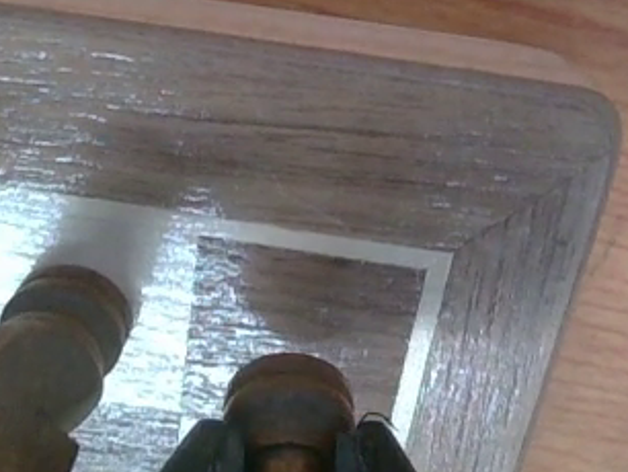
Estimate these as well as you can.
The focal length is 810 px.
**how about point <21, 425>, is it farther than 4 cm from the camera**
yep

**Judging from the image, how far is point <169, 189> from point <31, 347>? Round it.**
approx. 3 cm

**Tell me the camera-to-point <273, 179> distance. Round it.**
approx. 10 cm

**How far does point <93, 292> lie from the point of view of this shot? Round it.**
approx. 11 cm

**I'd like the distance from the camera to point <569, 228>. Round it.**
approx. 11 cm

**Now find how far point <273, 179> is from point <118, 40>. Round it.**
approx. 3 cm

